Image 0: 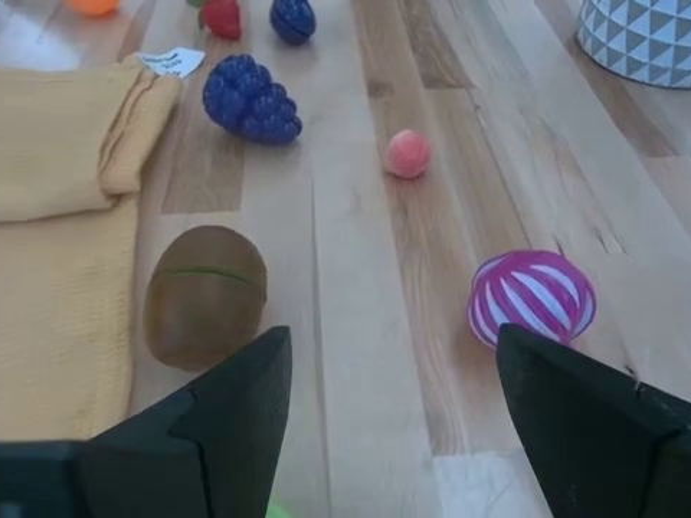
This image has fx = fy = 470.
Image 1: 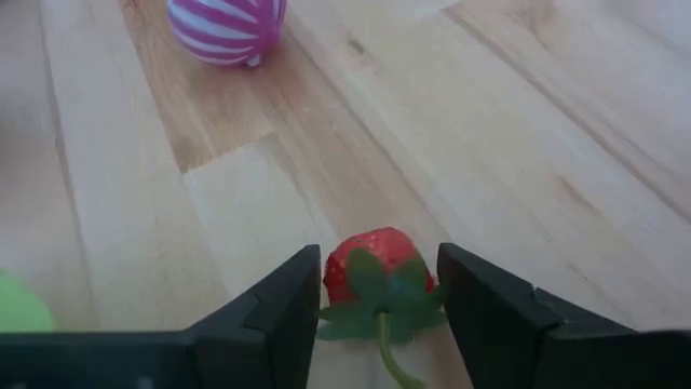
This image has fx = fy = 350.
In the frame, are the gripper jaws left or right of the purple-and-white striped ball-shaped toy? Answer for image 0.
Left.
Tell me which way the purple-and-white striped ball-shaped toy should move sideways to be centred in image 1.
Right.
